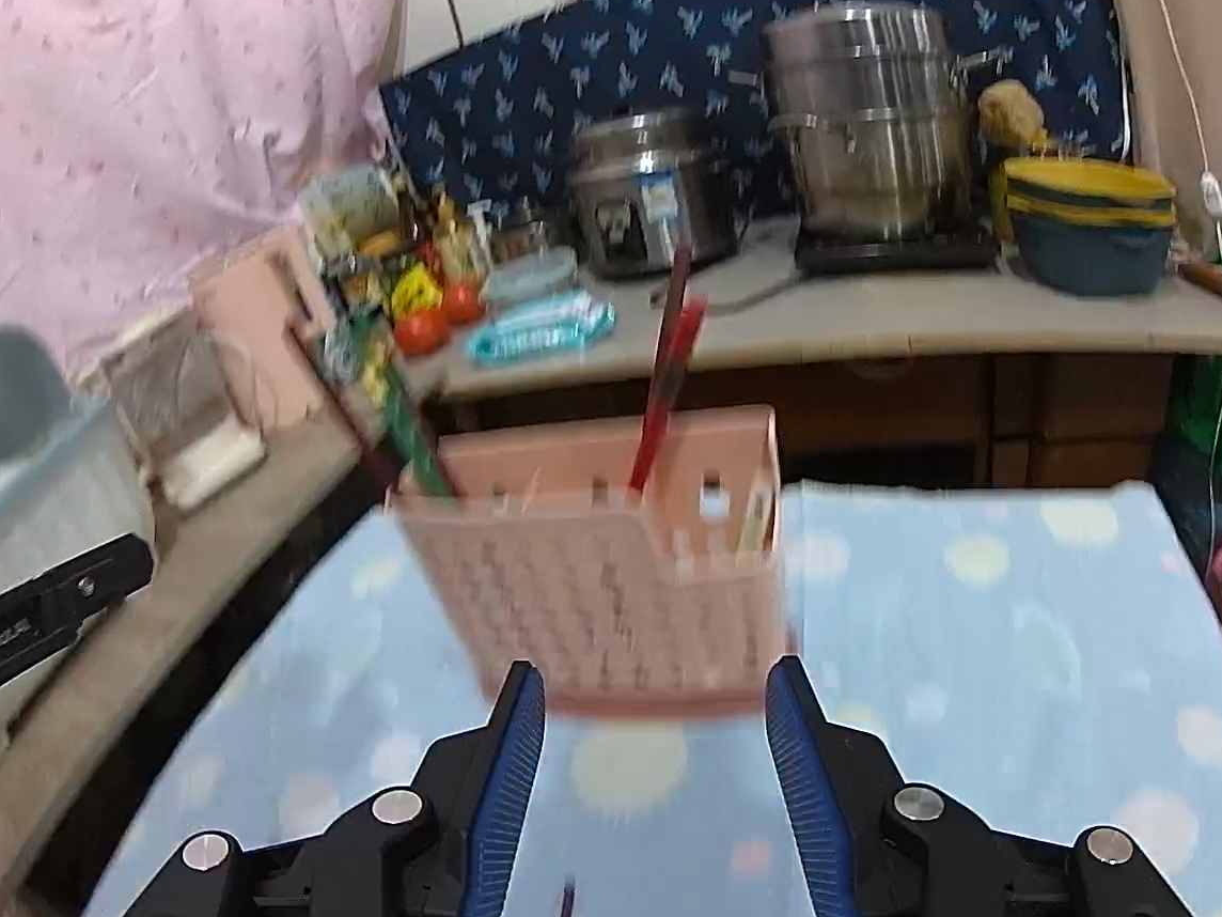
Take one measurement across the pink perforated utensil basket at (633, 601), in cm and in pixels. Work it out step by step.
Real size ≈ 15.5 cm
Edge pixels: (578, 422), (604, 712)
Apparent size = √((604 - 578)² + (712 - 422)²) = 291 px
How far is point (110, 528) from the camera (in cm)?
46.4
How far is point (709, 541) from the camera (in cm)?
34.6
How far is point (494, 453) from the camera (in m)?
0.35
